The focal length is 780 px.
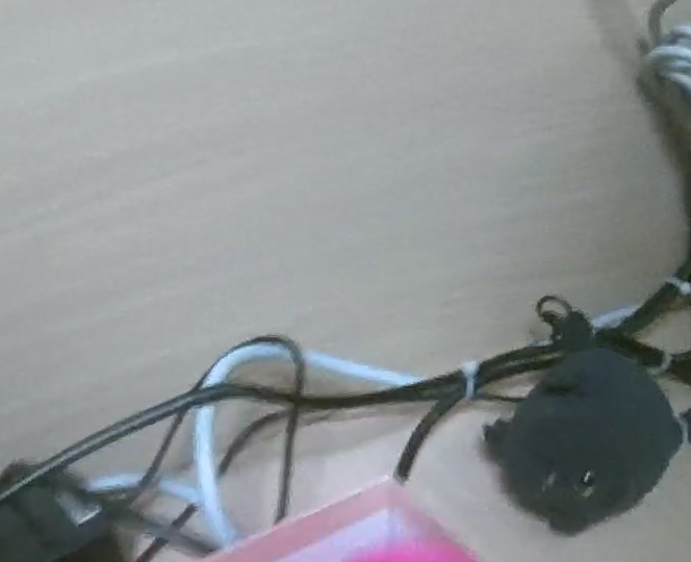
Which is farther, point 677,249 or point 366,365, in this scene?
point 677,249

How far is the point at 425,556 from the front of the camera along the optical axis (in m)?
0.203

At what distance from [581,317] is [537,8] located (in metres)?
0.155

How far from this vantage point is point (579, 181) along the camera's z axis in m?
0.420

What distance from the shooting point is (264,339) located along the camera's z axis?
0.334 metres

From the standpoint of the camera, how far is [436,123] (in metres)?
0.365

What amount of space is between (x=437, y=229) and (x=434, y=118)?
0.057 meters

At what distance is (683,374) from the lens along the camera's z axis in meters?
0.417

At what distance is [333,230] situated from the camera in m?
0.362

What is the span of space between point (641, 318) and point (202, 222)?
250 mm

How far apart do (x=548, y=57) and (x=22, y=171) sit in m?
0.255

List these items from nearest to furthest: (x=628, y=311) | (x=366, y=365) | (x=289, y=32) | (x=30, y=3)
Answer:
(x=30, y=3) → (x=289, y=32) → (x=366, y=365) → (x=628, y=311)

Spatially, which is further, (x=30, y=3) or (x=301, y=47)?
(x=301, y=47)

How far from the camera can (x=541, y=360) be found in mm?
406

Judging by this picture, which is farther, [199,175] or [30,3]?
[199,175]

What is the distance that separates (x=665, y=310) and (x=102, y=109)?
0.333 meters

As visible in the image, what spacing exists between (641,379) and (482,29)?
179 mm

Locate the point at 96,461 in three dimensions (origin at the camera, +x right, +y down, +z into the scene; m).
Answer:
(-0.114, 0.079, 0.335)

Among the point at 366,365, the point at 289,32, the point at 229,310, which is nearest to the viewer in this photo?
the point at 289,32

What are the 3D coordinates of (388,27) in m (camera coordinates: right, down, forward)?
(0.019, -0.114, 0.334)

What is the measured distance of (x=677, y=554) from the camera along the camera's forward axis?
309 mm

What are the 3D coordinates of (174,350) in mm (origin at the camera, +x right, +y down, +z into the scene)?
(-77, 30, 347)

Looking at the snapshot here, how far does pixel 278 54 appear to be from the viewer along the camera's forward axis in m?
0.317
